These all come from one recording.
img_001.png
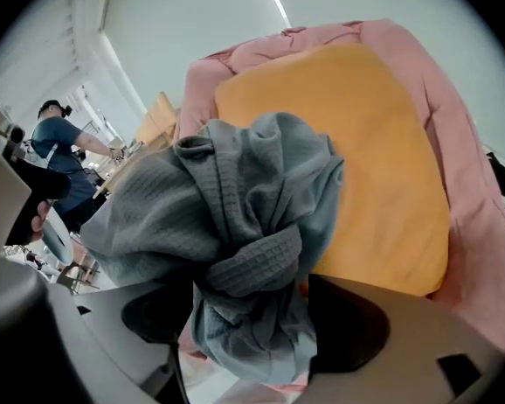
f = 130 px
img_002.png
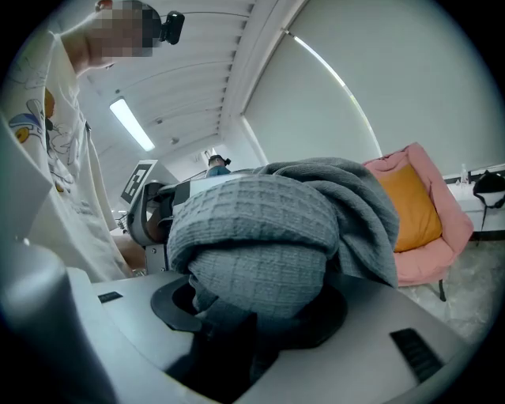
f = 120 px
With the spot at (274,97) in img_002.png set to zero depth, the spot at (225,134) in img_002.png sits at 1.50 m.
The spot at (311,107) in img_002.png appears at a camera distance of 1.12 m.
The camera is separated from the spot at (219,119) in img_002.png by 2.51 m.
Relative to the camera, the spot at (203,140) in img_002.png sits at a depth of 2.85 m.
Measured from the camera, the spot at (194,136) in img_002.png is 2.54 m away.
